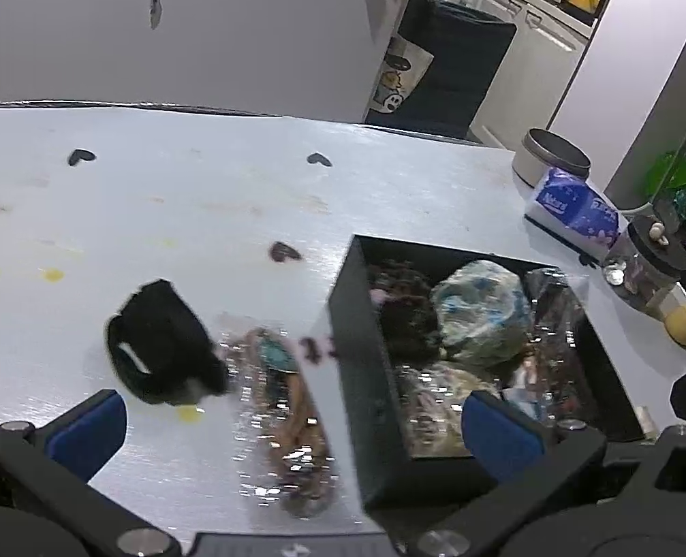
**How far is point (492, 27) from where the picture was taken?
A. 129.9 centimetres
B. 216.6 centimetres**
A

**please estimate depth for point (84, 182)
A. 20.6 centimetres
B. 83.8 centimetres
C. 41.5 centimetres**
C

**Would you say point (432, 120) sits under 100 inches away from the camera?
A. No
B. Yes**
B

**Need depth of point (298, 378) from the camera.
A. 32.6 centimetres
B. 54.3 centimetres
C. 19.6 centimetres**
A

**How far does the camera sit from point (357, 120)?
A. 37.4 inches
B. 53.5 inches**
B

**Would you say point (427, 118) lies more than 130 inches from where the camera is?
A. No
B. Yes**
A

